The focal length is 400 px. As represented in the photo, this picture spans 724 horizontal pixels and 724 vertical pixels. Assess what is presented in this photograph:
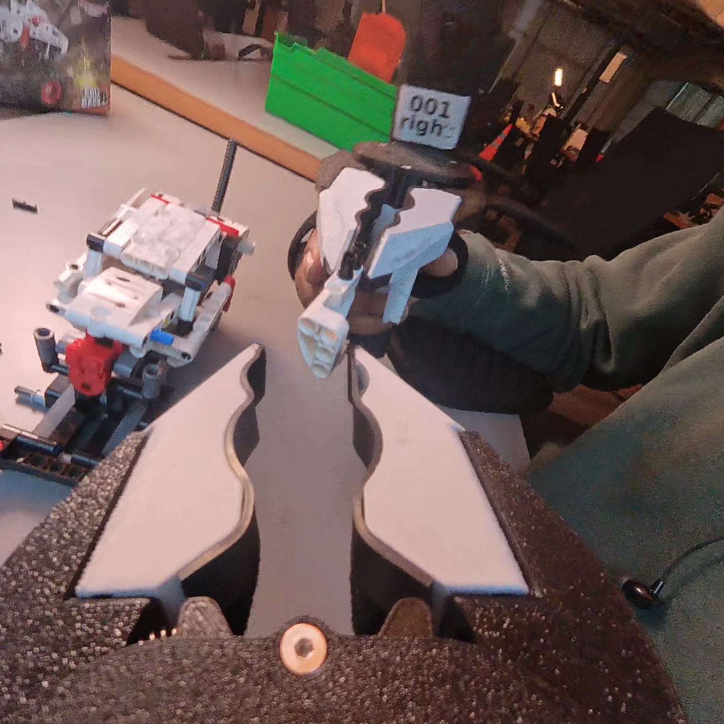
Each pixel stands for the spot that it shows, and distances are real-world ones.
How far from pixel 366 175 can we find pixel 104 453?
0.643 feet

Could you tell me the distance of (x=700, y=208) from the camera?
369.5cm

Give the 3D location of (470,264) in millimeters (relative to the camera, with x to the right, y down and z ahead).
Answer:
(88, -80, 361)

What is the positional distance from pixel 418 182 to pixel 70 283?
189 mm

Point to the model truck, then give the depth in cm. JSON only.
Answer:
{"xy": [146, 298], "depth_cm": 17.2}

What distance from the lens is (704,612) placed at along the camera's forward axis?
0.642 feet

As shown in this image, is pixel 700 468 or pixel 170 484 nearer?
pixel 170 484

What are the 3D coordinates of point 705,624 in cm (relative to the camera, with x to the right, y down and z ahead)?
(15.2, 11.9, 19.3)

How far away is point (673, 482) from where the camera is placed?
237mm

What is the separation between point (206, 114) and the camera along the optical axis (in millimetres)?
611

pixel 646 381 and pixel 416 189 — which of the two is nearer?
pixel 416 189

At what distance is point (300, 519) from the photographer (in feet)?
0.695

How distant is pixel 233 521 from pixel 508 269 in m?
0.370

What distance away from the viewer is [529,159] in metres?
4.680

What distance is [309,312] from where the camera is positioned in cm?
13.8

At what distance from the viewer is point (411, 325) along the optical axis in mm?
404

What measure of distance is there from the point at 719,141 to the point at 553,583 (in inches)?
53.94

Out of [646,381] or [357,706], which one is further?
[646,381]
